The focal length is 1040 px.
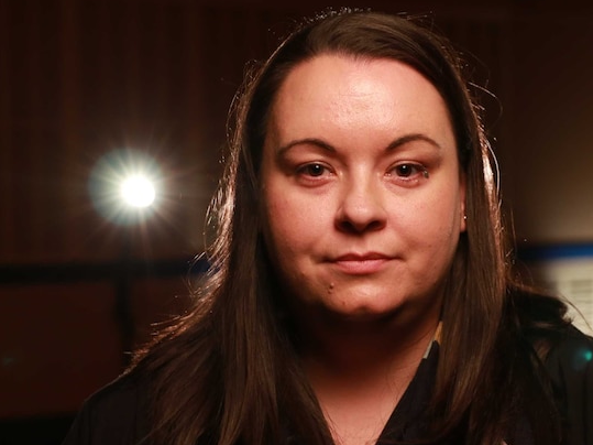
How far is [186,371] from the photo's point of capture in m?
1.52

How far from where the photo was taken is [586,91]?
6.45 meters

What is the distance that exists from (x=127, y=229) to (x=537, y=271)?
2657 millimetres

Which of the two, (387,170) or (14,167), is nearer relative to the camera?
(387,170)

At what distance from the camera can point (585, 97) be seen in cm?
645

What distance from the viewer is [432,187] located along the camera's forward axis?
1344mm

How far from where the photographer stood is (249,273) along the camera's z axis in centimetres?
151

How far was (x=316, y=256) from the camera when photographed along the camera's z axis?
1.32 meters

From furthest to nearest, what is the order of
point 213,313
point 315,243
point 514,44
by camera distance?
point 514,44 > point 213,313 > point 315,243

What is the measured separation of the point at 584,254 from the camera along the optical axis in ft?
21.1

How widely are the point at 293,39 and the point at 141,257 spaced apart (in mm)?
3820

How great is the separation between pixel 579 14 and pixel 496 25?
2.29ft

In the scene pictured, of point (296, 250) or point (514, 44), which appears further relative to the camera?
point (514, 44)

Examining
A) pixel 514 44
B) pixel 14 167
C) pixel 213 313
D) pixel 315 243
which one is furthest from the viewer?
pixel 514 44

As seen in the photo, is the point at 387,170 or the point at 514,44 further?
the point at 514,44

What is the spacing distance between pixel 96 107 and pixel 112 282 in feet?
2.76

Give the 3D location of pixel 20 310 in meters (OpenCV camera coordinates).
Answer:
(-1.29, 0.41, 4.94)

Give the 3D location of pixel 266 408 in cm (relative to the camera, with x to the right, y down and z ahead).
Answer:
(-4, 25, 142)

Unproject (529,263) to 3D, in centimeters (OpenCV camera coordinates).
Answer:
(141, 25, 622)

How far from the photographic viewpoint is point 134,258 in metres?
5.12

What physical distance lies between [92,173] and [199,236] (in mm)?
620

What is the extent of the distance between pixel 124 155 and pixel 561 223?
2.80 metres

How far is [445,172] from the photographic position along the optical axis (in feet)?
4.48
